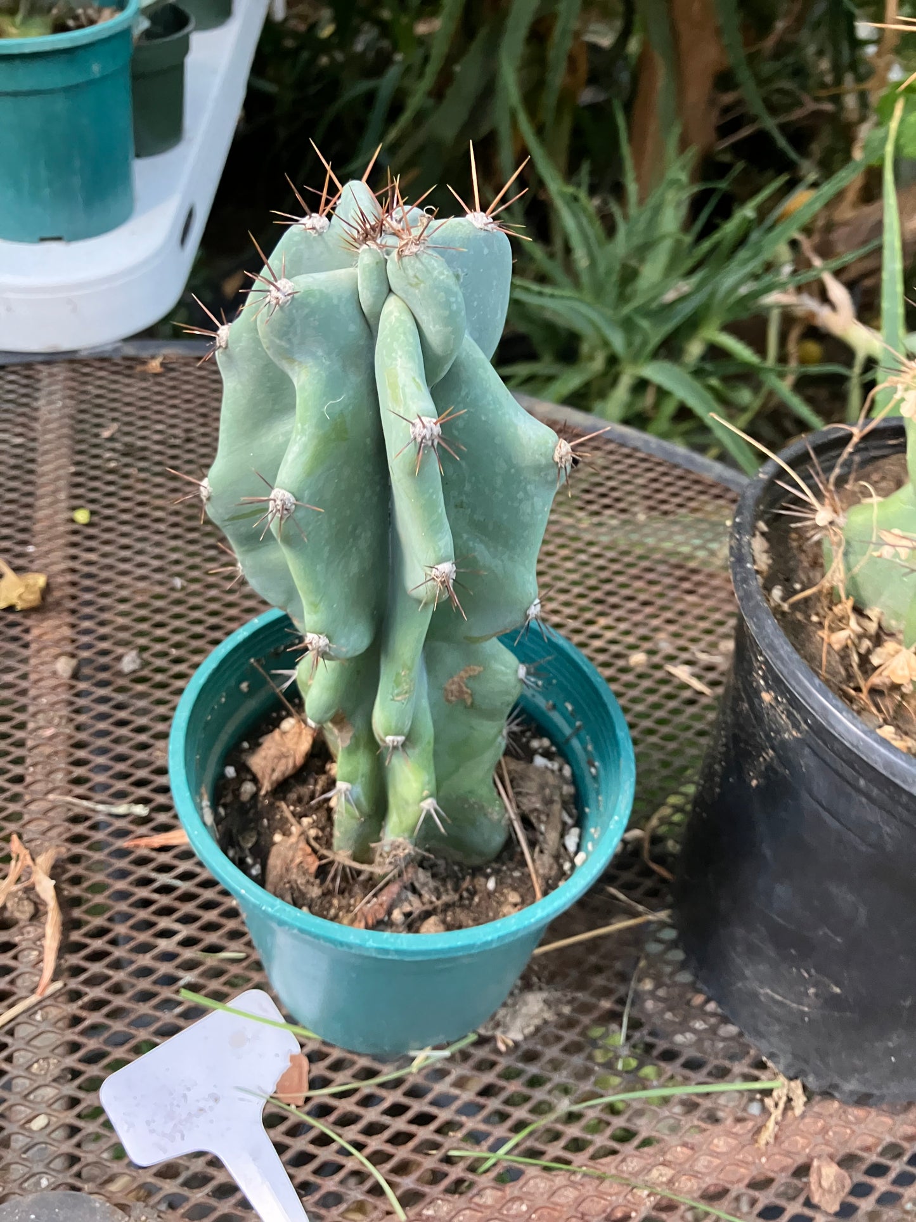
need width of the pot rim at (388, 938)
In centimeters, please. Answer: 12.7
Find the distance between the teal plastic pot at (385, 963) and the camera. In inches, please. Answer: 17.7
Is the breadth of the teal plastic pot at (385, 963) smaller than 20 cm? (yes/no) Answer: yes
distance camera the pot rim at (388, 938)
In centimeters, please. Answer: 43.2
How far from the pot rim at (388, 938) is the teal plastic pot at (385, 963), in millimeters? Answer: 20
